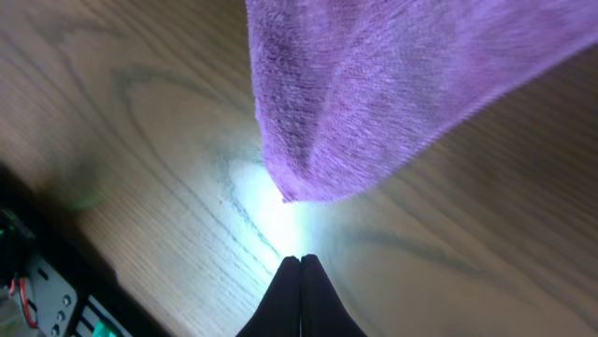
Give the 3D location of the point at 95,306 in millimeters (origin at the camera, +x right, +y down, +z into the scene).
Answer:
(-175, 121, 261)

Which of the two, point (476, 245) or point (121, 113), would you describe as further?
point (121, 113)

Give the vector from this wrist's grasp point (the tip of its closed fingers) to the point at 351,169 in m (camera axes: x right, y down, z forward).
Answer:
(0.033, -0.033, 0.086)

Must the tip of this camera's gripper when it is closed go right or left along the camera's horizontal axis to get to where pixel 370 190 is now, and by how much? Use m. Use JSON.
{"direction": "right", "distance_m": 0.045}

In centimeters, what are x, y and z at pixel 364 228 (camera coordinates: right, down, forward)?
(4.3, 3.8, 18.8)

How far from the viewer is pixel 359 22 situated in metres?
0.167

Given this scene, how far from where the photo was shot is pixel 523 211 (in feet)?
0.517

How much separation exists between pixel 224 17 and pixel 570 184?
22.2cm

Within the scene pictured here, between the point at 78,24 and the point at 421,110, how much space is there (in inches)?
11.07

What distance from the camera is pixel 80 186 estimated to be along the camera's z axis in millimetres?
278

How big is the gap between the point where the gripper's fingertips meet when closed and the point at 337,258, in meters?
0.109

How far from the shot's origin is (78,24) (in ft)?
0.831

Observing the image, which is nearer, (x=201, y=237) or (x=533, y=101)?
(x=533, y=101)

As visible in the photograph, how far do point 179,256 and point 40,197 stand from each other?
17.8 centimetres

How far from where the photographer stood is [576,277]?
0.153 meters

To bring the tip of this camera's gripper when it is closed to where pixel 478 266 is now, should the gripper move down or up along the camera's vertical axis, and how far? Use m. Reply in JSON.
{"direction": "down", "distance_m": 0.021}

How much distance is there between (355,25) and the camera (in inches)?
6.65

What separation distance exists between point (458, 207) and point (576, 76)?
0.271ft

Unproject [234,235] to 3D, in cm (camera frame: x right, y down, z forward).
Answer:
(-4.6, 5.0, 22.3)

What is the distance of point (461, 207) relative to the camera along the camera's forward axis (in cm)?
16.8

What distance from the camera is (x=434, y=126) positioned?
165 millimetres

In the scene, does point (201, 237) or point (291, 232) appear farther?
point (201, 237)

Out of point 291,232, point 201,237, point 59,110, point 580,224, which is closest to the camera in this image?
point 580,224

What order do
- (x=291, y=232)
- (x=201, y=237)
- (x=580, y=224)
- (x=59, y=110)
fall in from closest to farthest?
1. (x=580, y=224)
2. (x=291, y=232)
3. (x=201, y=237)
4. (x=59, y=110)

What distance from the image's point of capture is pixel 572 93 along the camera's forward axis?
0.475 ft

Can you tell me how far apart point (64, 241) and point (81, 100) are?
0.457ft
